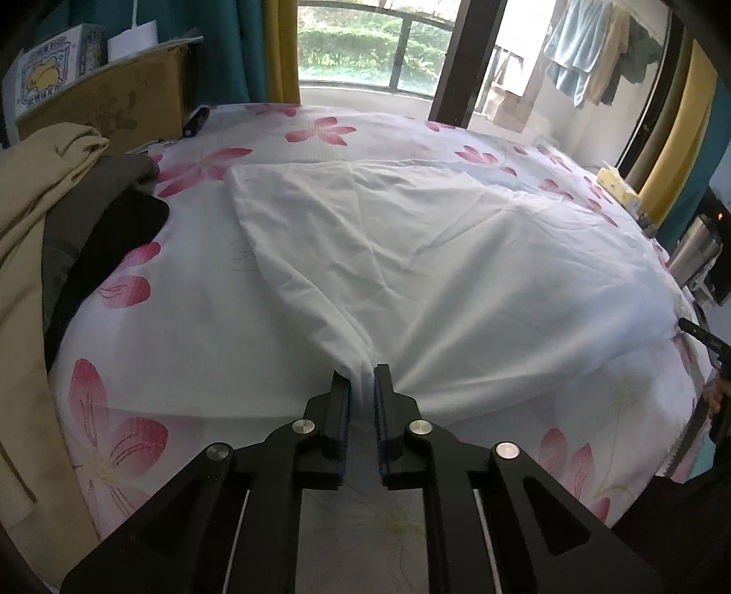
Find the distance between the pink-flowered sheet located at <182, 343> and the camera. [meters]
Judging by eye, the pink-flowered sheet located at <182, 343> is 0.125 meters from the camera.
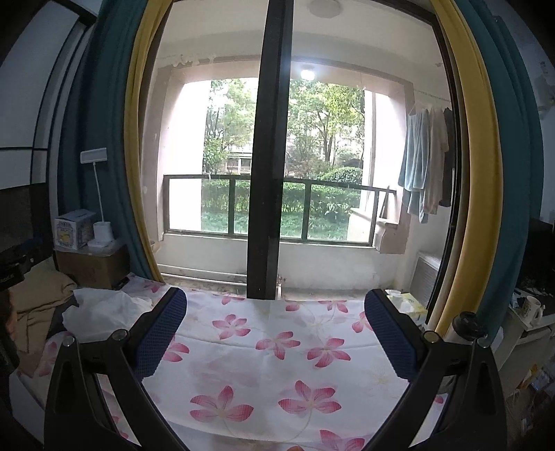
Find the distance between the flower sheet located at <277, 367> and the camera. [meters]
Judging by eye, the flower sheet located at <277, 367> is 0.375 meters from the camera.
